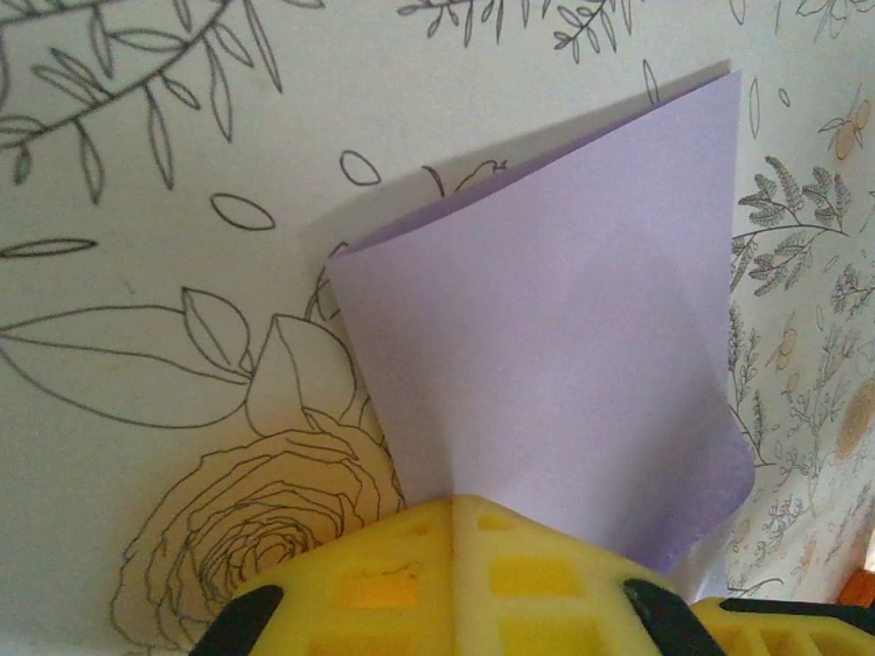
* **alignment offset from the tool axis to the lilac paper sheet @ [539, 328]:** 0.015m right and 0.031m up.
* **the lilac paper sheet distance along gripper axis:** 0.015m.
